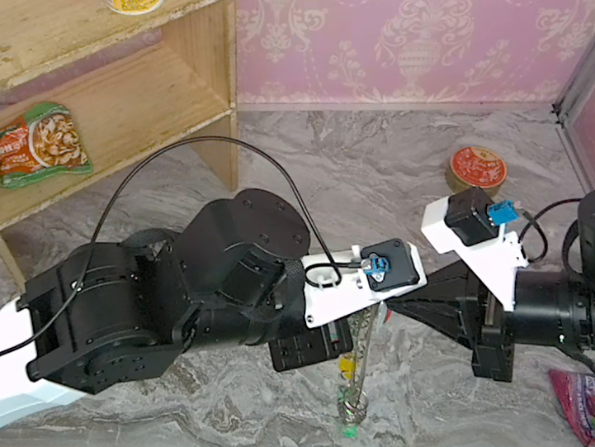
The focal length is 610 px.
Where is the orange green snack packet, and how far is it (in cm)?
(45, 141), 87.2 cm
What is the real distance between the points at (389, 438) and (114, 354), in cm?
60.4
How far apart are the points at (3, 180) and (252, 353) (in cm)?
43.3
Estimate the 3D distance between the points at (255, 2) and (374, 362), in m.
0.630
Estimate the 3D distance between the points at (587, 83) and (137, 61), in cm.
85.8
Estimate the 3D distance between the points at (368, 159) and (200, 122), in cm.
37.6
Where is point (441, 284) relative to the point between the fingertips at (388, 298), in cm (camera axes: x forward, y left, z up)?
-4.3, -3.2, 2.1
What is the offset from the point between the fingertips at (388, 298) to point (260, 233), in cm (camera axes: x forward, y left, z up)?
-17.3, 11.8, 7.6
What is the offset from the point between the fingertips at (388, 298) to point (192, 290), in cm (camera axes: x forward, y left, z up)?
-16.4, 15.9, 4.0
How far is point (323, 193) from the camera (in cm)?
110.5
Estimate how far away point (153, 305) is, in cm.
40.6
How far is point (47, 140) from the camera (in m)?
0.874
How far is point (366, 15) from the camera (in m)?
1.096
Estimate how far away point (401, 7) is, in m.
1.094
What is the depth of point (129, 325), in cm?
36.1
